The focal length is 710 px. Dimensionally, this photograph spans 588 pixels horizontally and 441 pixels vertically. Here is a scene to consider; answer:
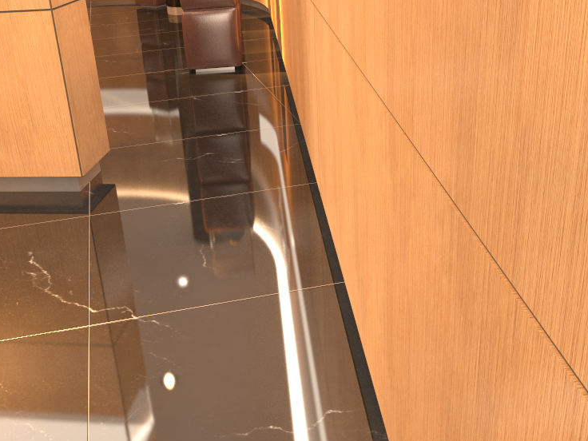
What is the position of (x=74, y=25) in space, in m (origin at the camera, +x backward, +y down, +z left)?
(-3.45, -0.96, 1.09)

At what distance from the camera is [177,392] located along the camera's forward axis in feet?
7.00

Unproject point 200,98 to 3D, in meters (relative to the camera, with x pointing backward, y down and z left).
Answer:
(-5.24, -0.91, 0.70)

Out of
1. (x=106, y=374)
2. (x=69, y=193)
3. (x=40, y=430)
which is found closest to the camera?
(x=40, y=430)

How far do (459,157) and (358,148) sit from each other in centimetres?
95

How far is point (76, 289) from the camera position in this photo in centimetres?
273

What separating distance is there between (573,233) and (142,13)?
9437 mm

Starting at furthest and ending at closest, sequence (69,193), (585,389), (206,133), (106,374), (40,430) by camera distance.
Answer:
(206,133) > (69,193) > (106,374) > (40,430) > (585,389)

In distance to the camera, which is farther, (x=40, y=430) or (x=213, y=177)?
(x=213, y=177)

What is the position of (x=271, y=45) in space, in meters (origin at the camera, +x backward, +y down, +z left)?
(-6.93, -1.72, 0.23)

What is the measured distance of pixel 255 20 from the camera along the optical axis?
8347 millimetres

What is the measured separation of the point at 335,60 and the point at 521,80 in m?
1.60

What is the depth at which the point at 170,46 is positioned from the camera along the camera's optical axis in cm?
715

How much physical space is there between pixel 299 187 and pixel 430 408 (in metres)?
2.35

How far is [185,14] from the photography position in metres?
5.79

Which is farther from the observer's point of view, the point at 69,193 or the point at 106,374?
the point at 69,193

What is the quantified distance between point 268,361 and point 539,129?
168cm

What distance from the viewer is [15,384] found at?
7.20 feet

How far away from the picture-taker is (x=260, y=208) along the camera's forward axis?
3355 mm

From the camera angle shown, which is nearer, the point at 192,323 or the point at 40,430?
the point at 40,430

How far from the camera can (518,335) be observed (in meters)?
0.80

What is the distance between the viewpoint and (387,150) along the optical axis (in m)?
1.50

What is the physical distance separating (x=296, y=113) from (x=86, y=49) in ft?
5.21
